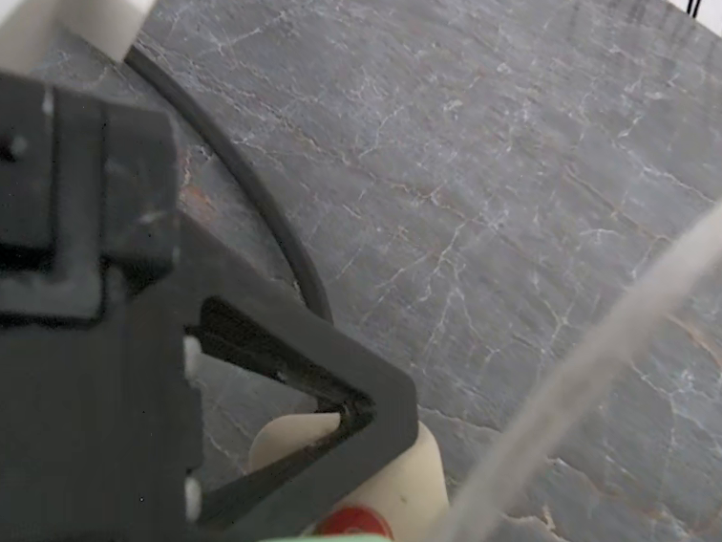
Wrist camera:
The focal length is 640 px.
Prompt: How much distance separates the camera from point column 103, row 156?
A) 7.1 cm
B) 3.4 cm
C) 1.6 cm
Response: A

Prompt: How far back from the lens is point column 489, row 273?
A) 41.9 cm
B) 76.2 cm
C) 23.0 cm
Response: C

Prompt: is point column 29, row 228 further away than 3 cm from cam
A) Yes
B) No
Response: A

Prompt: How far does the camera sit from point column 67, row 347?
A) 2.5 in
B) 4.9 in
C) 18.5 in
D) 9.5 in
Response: A

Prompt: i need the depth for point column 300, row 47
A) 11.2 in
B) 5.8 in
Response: A

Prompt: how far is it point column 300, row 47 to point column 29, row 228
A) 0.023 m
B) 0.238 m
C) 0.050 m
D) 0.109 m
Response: B

